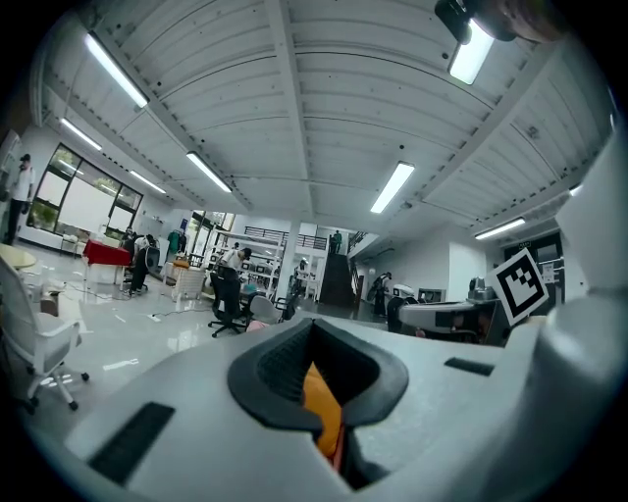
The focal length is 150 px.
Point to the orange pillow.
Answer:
[323,411]

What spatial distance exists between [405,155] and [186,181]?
4.79 metres

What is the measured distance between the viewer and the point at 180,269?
2470 millimetres

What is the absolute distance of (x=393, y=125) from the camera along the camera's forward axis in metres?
1.24

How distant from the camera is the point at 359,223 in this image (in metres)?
3.83

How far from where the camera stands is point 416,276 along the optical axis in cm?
368.7

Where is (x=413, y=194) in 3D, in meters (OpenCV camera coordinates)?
(1.855, -0.999, 2.313)

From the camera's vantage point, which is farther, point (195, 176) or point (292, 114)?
point (195, 176)

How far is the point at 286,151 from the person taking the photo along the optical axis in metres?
1.98

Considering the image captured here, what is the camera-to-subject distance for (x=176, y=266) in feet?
8.10

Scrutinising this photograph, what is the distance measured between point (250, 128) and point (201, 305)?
3.57 metres

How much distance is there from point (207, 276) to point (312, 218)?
321.6cm

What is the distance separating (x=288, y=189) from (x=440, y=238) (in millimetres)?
3800

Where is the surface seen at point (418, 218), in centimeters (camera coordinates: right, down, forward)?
(248.6, -72.6, 299.7)

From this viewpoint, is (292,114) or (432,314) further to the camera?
(292,114)

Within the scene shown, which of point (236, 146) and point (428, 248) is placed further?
point (428, 248)

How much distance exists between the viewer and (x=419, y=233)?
3.63 m

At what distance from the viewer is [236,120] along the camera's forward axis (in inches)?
56.66
